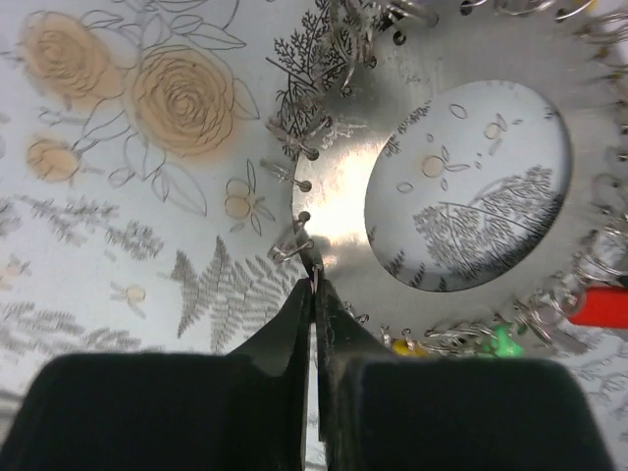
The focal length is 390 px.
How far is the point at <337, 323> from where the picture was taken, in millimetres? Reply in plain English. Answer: Seen from the camera, the point at <337, 323> lies at a depth of 99 mm.
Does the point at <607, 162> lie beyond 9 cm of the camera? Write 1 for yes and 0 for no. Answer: 1
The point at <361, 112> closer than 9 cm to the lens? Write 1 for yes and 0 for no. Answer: 0
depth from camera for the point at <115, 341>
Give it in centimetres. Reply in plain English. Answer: The estimated depth of the point at <115, 341> from the camera is 19.0 cm.
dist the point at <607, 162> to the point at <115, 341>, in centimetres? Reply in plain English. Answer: The actual distance between the point at <607, 162> and the point at <115, 341> is close to 23.6 cm.
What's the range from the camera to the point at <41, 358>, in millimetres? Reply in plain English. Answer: The point at <41, 358> is at a depth of 193 mm.
